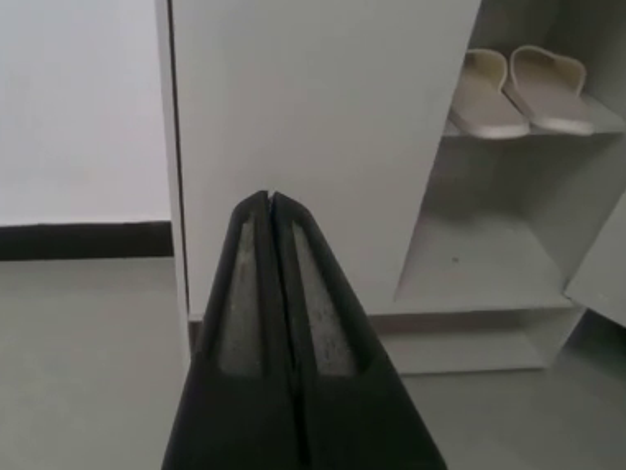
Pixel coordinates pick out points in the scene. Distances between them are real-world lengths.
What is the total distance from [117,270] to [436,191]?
1.621 ft

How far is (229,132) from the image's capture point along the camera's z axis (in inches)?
17.24

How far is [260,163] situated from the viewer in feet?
1.529

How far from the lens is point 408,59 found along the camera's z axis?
1.437ft

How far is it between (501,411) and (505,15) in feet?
1.635

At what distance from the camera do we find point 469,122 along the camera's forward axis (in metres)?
0.557

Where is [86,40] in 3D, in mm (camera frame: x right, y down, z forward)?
(-275, -237, 621)

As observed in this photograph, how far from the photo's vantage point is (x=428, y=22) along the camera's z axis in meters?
0.420

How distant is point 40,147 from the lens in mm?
697

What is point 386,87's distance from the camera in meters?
0.450

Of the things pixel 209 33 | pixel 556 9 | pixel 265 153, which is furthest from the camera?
pixel 556 9

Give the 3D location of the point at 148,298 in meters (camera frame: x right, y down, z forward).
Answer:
(-0.245, 0.094, 0.778)

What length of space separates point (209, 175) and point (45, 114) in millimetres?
352

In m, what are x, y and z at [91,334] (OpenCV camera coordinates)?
(-0.309, 0.139, 0.717)

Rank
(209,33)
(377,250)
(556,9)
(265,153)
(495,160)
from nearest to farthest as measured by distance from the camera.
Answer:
(209,33) < (265,153) < (377,250) < (556,9) < (495,160)

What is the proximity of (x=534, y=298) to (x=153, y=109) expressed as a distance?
527 millimetres

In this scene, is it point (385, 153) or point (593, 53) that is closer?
point (385, 153)

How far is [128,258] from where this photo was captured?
2.720 ft

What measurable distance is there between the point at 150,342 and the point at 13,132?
1.117ft

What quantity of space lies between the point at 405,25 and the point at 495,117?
18.5 cm

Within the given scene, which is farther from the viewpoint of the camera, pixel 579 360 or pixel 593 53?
pixel 579 360

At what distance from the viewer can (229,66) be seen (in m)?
0.402
